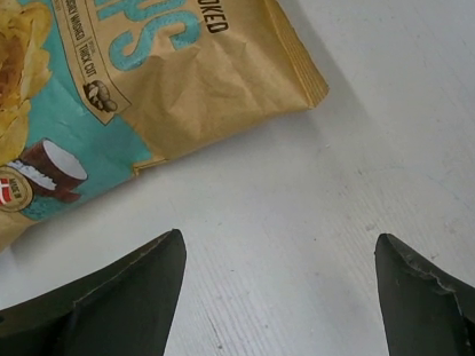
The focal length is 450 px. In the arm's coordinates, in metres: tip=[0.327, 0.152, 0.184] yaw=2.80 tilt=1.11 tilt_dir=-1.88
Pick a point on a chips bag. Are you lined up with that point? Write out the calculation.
Chips bag: pixel (151, 45)
Going straight down, the gripper lands at: (305, 272)
Offset right in the image ≈ -0.080 m
Offset up in the image ≈ 0.119 m
Image right, in the arm's axes = (cos(yaw), sin(yaw)) = (cos(2.80), sin(2.80)) = (-0.942, 0.335)
Image up, in the arm's axes = (-sin(yaw), cos(yaw)) = (-0.335, -0.942)
Move = offset right × image right + offset up × image up = -0.080 × (-0.942, 0.335) + 0.119 × (-0.335, -0.942) = (0.035, -0.139) m
Target = tip + move = (0.327, 0.152) + (0.035, -0.139) = (0.362, 0.013) m
Length of the move = √(0.035² + (-0.139)²) = 0.143 m
Lined up (within 0.02 m)? 0.143 ≥ 0.02, so no
